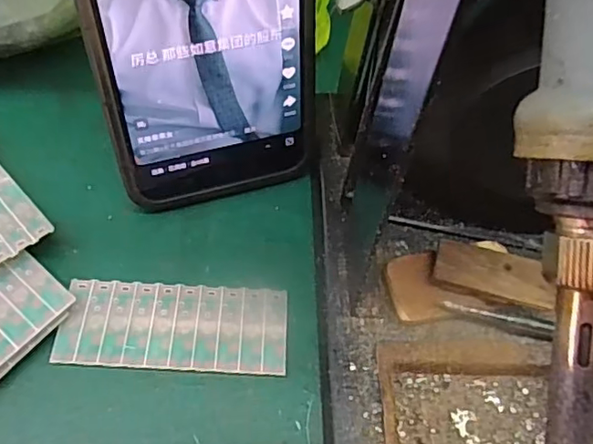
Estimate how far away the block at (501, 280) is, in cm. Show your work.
Edges: (434, 261), (554, 288)
Actual size ≈ 4.3 cm
Size in pixels = √((554 - 434)² + (288 - 261)²) = 123 px
Focal length ≈ 580 px
Distance from the camera = focal length × actual size / size in pixels = 580 × 4.3 / 123 = 20.3 cm
